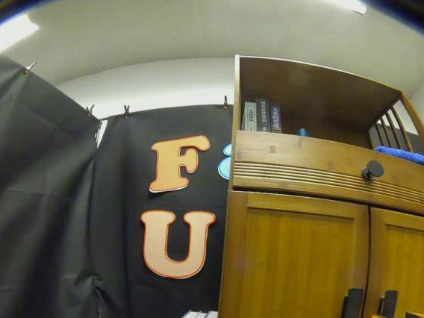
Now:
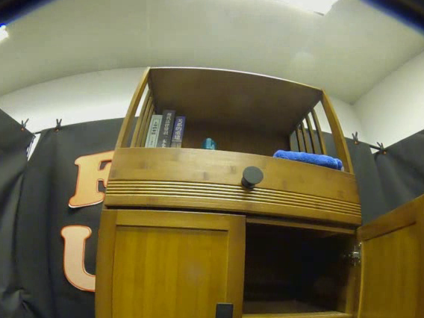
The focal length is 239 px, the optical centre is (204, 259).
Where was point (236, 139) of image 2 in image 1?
[323, 132]
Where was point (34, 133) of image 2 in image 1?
[101, 120]
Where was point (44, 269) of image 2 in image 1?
[119, 255]
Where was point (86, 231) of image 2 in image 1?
[170, 216]
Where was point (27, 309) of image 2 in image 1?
[100, 296]
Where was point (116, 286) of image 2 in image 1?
[247, 270]
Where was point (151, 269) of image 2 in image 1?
[285, 254]
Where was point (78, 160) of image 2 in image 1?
[155, 146]
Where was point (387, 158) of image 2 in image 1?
out of view
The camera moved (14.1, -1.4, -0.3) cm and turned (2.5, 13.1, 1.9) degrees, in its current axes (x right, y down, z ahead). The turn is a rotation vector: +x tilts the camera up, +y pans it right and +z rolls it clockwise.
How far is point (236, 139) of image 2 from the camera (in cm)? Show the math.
In image 1: (323, 132)
Lens distortion: too large to triangulate
Estimated depth: about 85.2 cm
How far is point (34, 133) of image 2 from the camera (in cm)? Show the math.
In image 1: (101, 120)
Lens distortion: too large to triangulate
Estimated depth: about 96.4 cm
